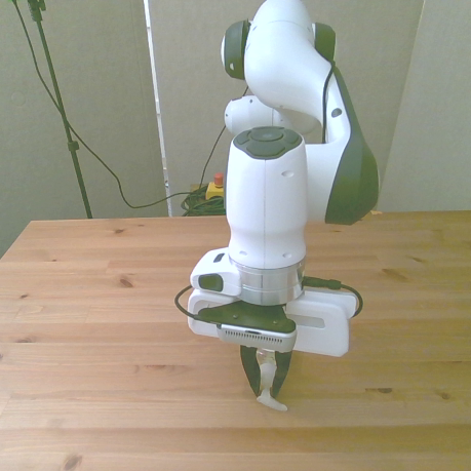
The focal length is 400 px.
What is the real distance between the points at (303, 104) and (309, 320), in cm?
31.9
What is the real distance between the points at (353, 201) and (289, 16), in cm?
32.6
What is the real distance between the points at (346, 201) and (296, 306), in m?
0.13
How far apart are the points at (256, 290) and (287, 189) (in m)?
0.12
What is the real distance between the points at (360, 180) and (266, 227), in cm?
13.2
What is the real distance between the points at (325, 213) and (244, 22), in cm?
44.4
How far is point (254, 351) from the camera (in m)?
0.52
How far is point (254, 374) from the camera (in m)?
0.54
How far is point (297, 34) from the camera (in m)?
0.58
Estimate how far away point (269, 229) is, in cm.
40.2
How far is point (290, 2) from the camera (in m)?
0.62
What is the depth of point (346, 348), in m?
0.46
